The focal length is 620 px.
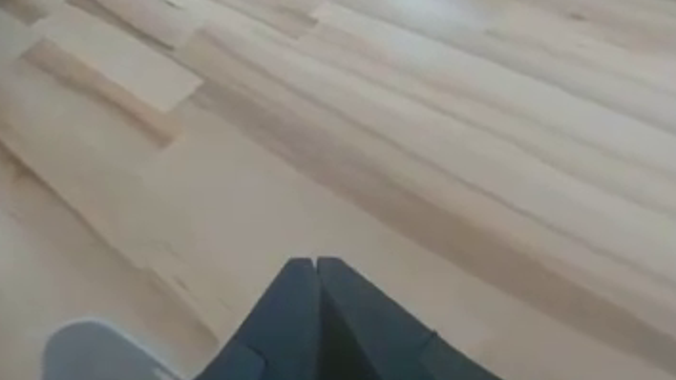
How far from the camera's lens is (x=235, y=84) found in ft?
1.467

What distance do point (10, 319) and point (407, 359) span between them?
352mm

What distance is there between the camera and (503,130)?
393 millimetres

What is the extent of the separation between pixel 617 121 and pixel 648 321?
4.99 inches

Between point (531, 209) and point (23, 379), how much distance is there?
11.71 inches

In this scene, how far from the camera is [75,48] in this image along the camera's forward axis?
1.645ft

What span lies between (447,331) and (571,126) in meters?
0.152

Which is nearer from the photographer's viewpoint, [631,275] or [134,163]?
[631,275]

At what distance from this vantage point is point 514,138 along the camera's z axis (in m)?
0.388

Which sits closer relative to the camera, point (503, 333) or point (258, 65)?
point (503, 333)

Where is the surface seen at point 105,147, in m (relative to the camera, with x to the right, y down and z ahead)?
(-0.166, -0.030, 0.426)

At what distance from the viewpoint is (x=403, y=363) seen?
0.228 ft

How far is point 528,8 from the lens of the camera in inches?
17.97

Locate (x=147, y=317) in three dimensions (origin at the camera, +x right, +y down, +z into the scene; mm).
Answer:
(-108, 72, 342)

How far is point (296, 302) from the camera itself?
0.086 metres

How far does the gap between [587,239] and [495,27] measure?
0.582 feet

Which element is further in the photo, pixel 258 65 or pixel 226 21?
pixel 226 21

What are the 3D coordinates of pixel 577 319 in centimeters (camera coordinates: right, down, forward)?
(11.5, 6.3, 31.9)

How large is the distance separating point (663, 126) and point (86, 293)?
351mm

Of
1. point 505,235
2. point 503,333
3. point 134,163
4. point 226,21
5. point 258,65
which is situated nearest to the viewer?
point 503,333

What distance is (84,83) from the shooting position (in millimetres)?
471

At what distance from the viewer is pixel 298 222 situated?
1.211 feet

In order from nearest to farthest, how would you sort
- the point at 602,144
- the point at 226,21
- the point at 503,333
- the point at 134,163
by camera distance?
the point at 503,333 → the point at 602,144 → the point at 134,163 → the point at 226,21
